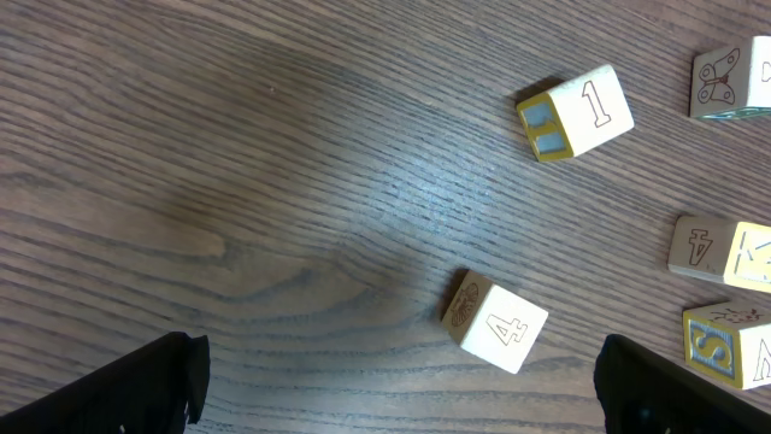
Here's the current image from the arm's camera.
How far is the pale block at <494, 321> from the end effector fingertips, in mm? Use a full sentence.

The gap from the gripper tips to the pale block at <494, 321> is around 82mm.

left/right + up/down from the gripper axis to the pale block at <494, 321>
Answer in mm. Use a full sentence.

To line the gripper up with the pale block at <494, 321> in its own frame, it should move 45mm right and 38mm down.

